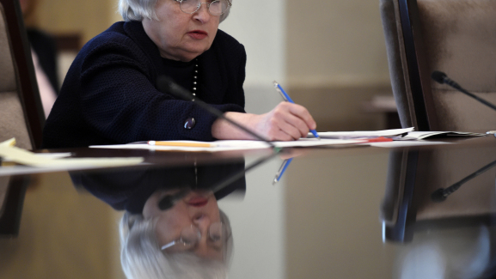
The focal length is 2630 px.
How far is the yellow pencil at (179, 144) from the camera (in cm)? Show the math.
Edges: (148, 142), (211, 144)
Physical size across the line of sight ≈ 11.0 cm
Size in pixels = sqrt((211 - 148)^2 + (144 - 142)^2) = 63 px
Distance = focal length * physical size / size in pixels = 2630 * 11.0 / 63 = 459.2 cm
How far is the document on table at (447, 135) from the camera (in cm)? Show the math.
Edges: (404, 135), (485, 135)
Physical size across the line of sight ≈ 14.5 cm
Size in pixels = 485 - 404 = 81 px
Distance = focal length * physical size / size in pixels = 2630 * 14.5 / 81 = 470.8 cm
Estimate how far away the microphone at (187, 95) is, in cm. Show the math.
Edges: (157, 78), (276, 152)
Physical size across the line of sight ≈ 24.1 cm
Size in pixels = sqrt((276 - 157)^2 + (152 - 78)^2) = 140 px
Distance = focal length * physical size / size in pixels = 2630 * 24.1 / 140 = 452.7 cm
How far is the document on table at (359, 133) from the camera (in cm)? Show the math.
Edges: (318, 135), (413, 130)
Physical size across the line of sight ≈ 17.1 cm
Size in pixels = sqrt((413 - 318)^2 + (135 - 130)^2) = 95 px
Distance = focal length * physical size / size in pixels = 2630 * 17.1 / 95 = 473.4 cm
